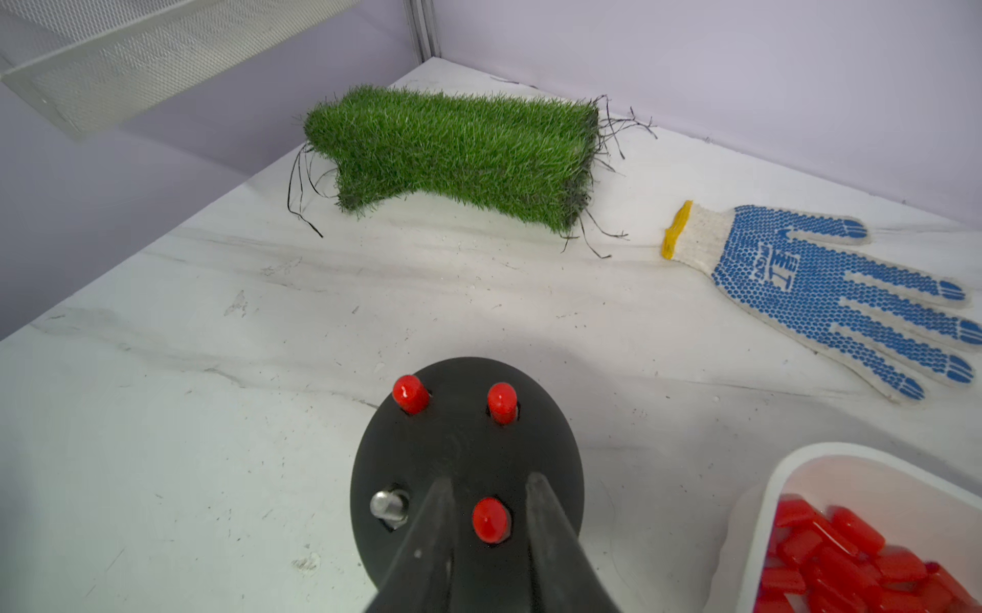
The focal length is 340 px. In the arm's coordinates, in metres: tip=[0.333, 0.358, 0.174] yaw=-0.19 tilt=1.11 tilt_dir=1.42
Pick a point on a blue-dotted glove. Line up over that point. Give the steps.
Blue-dotted glove: at (847, 303)
Going straight down, the gripper lands at: (493, 510)
Offset right in the image ≈ 0.276 m
Offset up in the image ≈ 0.147 m
Image right, in the arm's axes = (cos(yaw), sin(yaw)) = (cos(-0.19), sin(-0.19)) = (0.982, -0.189)
Image up, in the arm's axes = (-sin(yaw), cos(yaw)) = (0.189, 0.982)
Move = offset right * image right + offset up * image up = 0.276 * (0.982, -0.189) + 0.147 * (0.189, 0.982) = (0.299, 0.092) m
Goal = tip + move = (0.333, 0.358) + (0.299, 0.092) = (0.632, 0.450) m
Length of the move = sqrt(0.299^2 + 0.092^2) = 0.313 m
Lined up already (within 0.02 m)? 0.313 >= 0.02, so no
